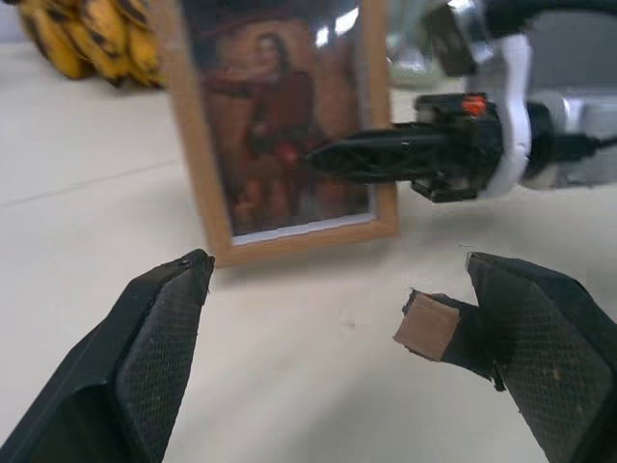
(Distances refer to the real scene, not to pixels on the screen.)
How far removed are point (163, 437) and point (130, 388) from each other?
18mm

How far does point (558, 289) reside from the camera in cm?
7.1

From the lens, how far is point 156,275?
80 millimetres

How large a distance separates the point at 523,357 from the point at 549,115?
0.19m

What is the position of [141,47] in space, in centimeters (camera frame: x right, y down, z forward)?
(-19.4, -21.5, 43.5)

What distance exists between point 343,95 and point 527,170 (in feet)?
0.39

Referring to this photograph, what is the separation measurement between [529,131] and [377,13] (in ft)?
0.34

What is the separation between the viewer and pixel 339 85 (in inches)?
8.09

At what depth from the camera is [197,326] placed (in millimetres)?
96

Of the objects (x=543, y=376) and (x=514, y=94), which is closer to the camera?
(x=543, y=376)

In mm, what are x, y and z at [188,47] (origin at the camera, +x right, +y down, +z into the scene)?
(-60, -93, 188)

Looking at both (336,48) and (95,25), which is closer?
(336,48)

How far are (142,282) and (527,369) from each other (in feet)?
0.26

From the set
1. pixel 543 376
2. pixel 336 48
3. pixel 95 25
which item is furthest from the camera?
pixel 95 25

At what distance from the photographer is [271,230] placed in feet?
0.74

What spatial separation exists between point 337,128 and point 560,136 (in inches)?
4.84

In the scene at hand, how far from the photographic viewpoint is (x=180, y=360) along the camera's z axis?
3.22 inches

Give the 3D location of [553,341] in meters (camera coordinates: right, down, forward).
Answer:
(0.044, 0.020, 0.068)

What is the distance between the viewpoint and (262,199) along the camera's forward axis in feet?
0.72

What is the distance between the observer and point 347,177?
0.707ft

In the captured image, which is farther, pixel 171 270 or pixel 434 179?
pixel 434 179

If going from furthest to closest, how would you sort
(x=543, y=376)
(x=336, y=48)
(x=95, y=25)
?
(x=95, y=25) > (x=336, y=48) > (x=543, y=376)

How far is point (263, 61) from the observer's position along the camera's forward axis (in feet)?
0.64
